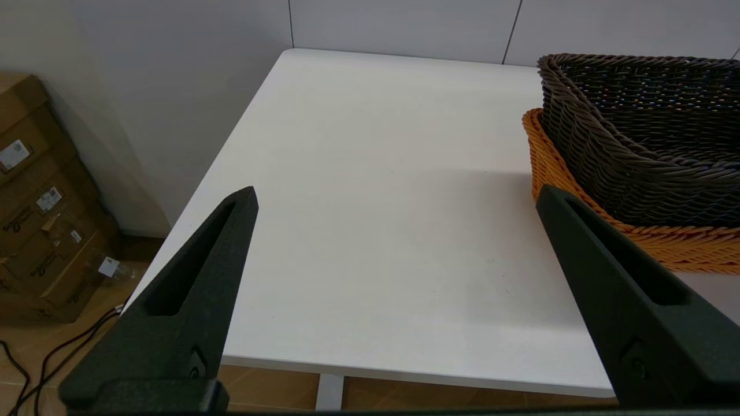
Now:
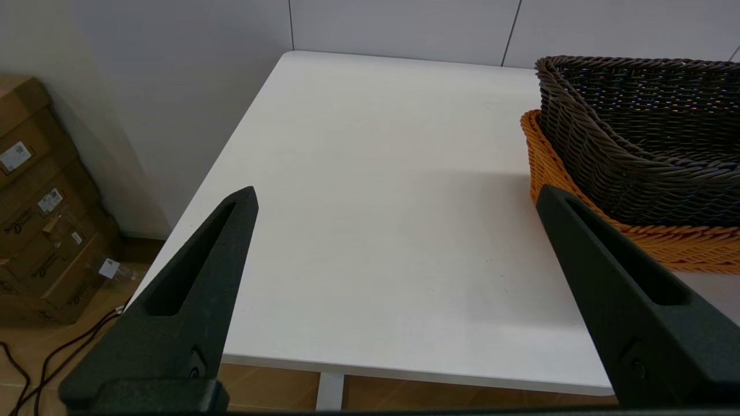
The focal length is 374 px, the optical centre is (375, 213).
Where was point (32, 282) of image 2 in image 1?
[31, 280]
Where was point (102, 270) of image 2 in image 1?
[101, 269]
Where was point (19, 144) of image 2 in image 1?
[18, 142]
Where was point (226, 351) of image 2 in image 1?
[226, 352]
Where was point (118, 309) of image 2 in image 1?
[117, 308]
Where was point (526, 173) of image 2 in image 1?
[528, 173]
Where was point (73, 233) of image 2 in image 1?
[72, 232]
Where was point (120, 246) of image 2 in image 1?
[119, 244]
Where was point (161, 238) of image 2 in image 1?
[160, 236]
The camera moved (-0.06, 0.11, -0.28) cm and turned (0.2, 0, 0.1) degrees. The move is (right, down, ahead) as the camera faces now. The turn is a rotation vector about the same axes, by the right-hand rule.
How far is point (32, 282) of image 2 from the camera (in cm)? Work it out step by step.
Same point in image 1: (31, 280)
Lens distortion: small
Corrected for the turn = (31, 280) rotated by (-0.2, 0, -0.1) degrees = (31, 282)
Shift in x = 31 - 32 = -1 px, too small to triangulate
Depth by eye ~ 87.1 cm
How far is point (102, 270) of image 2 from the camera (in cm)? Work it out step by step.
Same point in image 1: (101, 269)
Lens distortion: small
Corrected for the turn = (101, 269) rotated by (-0.2, 0, -0.1) degrees = (101, 271)
Shift in x = 101 - 102 = -1 px, too small to triangulate
Depth by eye ~ 104.7 cm
